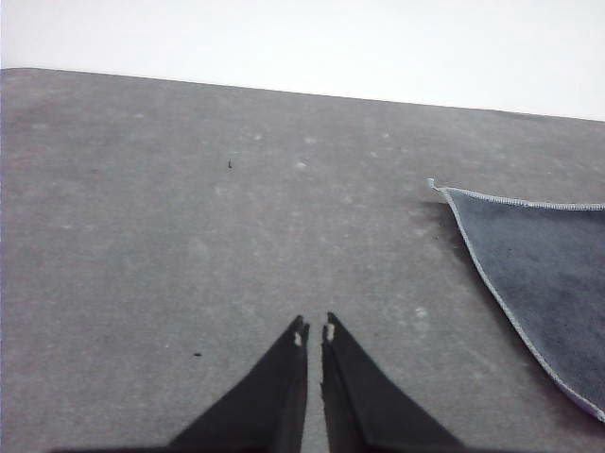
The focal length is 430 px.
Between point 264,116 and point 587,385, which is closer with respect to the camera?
point 587,385

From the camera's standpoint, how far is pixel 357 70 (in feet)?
2.28

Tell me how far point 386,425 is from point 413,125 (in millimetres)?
615

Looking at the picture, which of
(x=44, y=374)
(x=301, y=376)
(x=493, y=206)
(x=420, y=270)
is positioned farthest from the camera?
(x=493, y=206)

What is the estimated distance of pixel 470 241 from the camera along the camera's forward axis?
389 mm

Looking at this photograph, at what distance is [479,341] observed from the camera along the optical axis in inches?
11.27

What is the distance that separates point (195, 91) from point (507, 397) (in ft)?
1.90

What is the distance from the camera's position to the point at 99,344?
245 millimetres

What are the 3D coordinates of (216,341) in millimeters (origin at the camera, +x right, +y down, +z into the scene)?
(-58, 69, 257)

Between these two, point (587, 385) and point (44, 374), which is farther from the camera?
point (587, 385)

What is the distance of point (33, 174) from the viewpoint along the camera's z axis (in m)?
0.39

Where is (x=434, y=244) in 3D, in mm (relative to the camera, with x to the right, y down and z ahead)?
(105, 17, 377)

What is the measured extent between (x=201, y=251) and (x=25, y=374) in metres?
0.14

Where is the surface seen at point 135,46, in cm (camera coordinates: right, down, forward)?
(-26.3, -26.3, 63.4)

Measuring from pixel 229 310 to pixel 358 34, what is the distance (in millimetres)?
533

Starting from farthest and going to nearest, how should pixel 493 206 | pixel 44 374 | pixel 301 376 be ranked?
1. pixel 493 206
2. pixel 44 374
3. pixel 301 376

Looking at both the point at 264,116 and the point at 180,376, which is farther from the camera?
the point at 264,116

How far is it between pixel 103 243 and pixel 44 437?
153 mm

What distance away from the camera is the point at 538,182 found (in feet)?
1.72

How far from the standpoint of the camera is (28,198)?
356 mm

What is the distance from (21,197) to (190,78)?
0.38m

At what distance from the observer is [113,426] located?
207 mm

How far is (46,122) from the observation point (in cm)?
48.5
